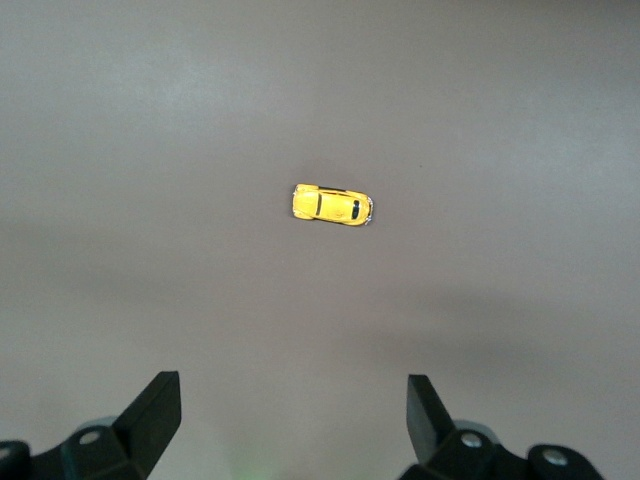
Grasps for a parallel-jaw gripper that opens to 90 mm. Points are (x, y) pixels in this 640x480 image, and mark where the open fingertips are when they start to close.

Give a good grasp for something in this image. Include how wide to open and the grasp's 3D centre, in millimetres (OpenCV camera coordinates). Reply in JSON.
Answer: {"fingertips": [[330, 226], [336, 181]], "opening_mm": 63, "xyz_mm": [15, -52, 543]}

